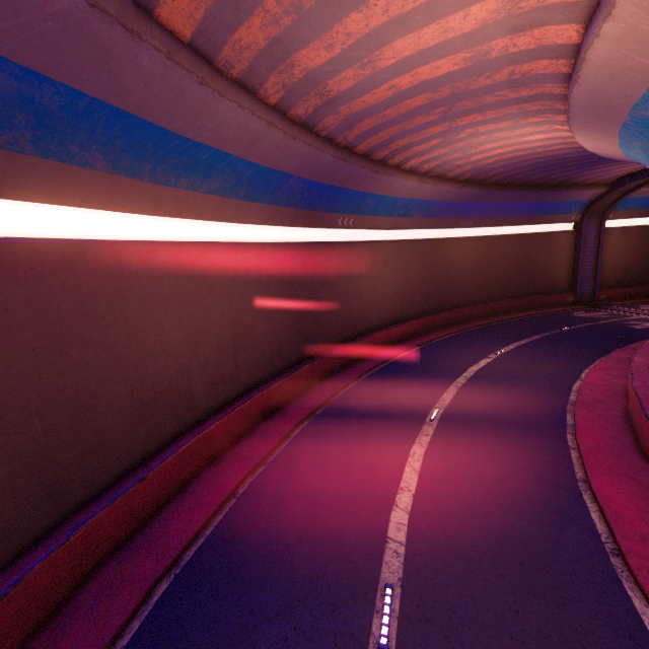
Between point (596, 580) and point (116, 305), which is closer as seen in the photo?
point (596, 580)

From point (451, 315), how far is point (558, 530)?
22.5 m

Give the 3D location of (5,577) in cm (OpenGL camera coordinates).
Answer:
(-611, -485, -621)

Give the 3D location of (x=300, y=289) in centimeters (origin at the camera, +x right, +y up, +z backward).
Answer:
(-127, 187, -1736)

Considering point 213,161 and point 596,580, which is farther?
point 213,161

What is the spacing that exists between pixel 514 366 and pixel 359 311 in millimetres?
9802

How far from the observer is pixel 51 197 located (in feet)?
22.8

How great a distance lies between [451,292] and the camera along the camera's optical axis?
2936 centimetres

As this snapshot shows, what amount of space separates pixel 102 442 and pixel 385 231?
20964 mm

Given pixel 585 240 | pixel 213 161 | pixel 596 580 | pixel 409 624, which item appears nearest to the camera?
pixel 409 624

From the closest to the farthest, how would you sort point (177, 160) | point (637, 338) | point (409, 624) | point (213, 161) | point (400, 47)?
1. point (409, 624)
2. point (400, 47)
3. point (177, 160)
4. point (213, 161)
5. point (637, 338)

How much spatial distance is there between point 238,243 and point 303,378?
24.9 ft

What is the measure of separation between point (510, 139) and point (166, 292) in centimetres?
1767

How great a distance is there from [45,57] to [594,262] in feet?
141

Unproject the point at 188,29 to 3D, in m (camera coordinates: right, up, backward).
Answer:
(-2.76, 5.97, -6.57)

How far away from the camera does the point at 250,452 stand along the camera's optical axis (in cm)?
1190

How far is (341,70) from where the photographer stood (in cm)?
906

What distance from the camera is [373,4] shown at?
6859 millimetres

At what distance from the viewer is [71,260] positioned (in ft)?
25.1

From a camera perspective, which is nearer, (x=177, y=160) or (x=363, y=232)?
(x=177, y=160)

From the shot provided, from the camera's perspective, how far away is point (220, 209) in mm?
11789

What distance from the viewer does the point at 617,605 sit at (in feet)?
20.5

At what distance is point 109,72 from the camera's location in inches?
243
